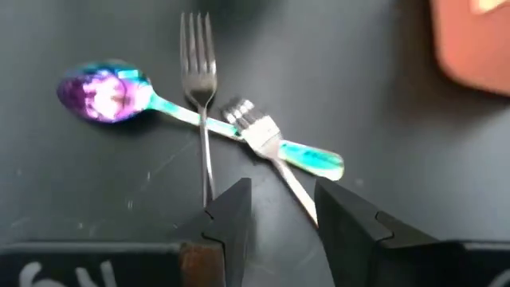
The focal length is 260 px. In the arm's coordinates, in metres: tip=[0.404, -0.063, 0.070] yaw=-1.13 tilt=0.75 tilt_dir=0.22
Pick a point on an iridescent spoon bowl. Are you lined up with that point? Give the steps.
Iridescent spoon bowl: at (105, 90)
Where the gripper would land, going straight down: (251, 210)
Gap right in the image ≈ -0.099 m
Gap up in the image ≈ 0.071 m
Image right, in the arm's axes = (cos(yaw), sin(yaw)) = (cos(-1.13), sin(-1.13)) = (0.427, -0.904)
Image up, in the arm's axes = (-sin(yaw), cos(yaw)) = (0.904, 0.427)
Move = gap right · image right + gap up · image up = -0.099 · (0.427, -0.904) + 0.071 · (0.904, 0.427) = (0.022, 0.120) m
Target = tip + move = (0.404, -0.063) + (0.022, 0.120) = (0.426, 0.057) m
Length of the move = √(0.022² + 0.120²) = 0.122 m
Lined up (within 0.02 m)? 0.122 ≥ 0.02, so no
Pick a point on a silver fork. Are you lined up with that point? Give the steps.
Silver fork: at (197, 64)
Where the gripper would land, going straight down: (251, 210)
Gap right in the image ≈ -0.045 m
Gap up in the image ≈ 0.109 m
Image right, in the arm's axes = (cos(yaw), sin(yaw)) = (cos(-1.13), sin(-1.13)) = (0.427, -0.904)
Image up, in the arm's axes = (-sin(yaw), cos(yaw)) = (0.904, 0.427)
Move = gap right · image right + gap up · image up = -0.045 · (0.427, -0.904) + 0.109 · (0.904, 0.427) = (0.079, 0.087) m
Target = tip + move = (0.404, -0.063) + (0.079, 0.087) = (0.483, 0.024) m
Length of the move = √(0.079² + 0.087²) = 0.118 m
Lined up (within 0.02 m)? 0.118 ≥ 0.02, so no
